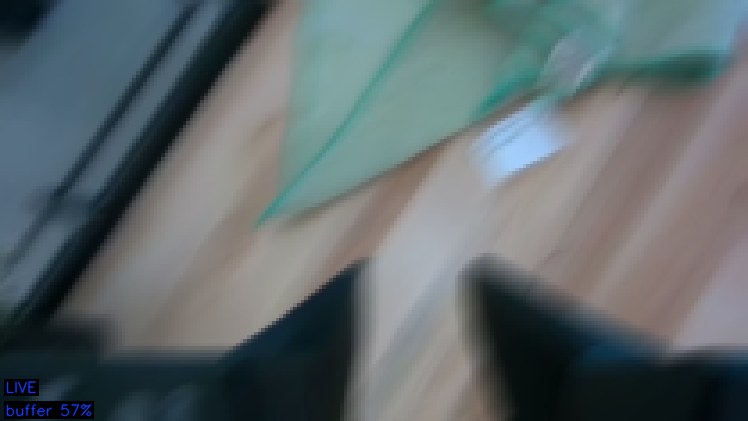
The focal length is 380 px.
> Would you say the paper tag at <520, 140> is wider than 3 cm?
Yes.
